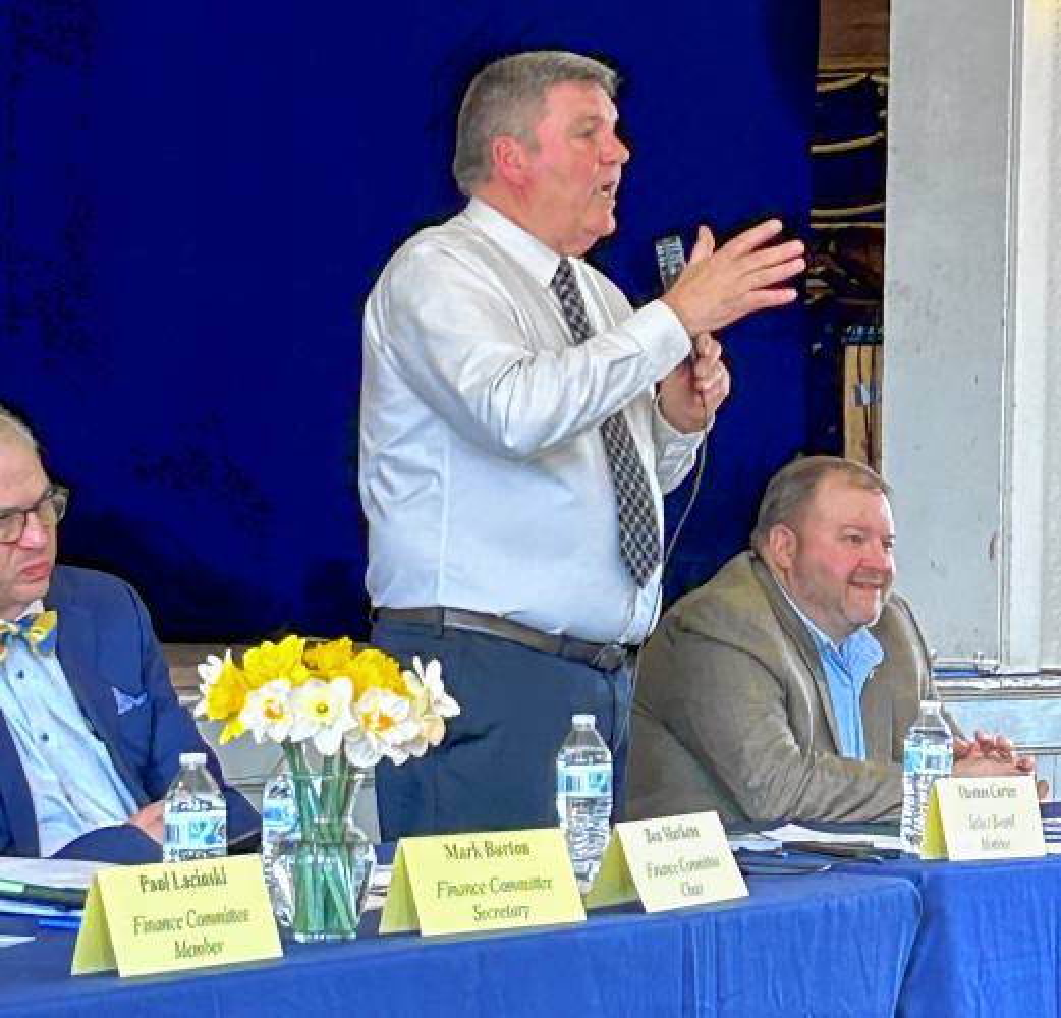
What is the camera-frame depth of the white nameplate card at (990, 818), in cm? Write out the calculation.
Opposite edges: (924, 819), (1042, 820)
Physical size across the view ≈ 12.2 cm
Size in pixels = √((1042 - 924)² + (820 - 819)²) = 118 px
Focal length ≈ 4260 px
Depth = focal length · physical size / size in pixels = 4260 · 12.2 / 118 = 440.4 cm
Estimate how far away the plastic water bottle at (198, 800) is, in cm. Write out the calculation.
Opposite edges: (195, 752), (194, 860)
Physical size across the view ≈ 9.6 cm
Size in pixels = √((195 - 194)² + (860 - 752)²) = 108 px
Depth = focal length · physical size / size in pixels = 4260 · 9.6 / 108 = 378.7 cm
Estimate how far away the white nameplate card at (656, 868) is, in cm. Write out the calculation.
Opposite edges: (584, 902), (746, 881)
Physical size across the view ≈ 14.5 cm
Size in pixels = √((746 - 584)² + (902 - 881)²) = 163 px
Depth = focal length · physical size / size in pixels = 4260 · 14.5 / 163 = 379.0 cm
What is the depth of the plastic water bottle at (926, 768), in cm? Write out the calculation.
Opposite edges: (926, 700), (919, 855)
Physical size across the view ≈ 18.9 cm
Size in pixels = √((926 - 919)² + (855 - 700)²) = 155 px
Depth = focal length · physical size / size in pixels = 4260 · 18.9 / 155 = 519.4 cm
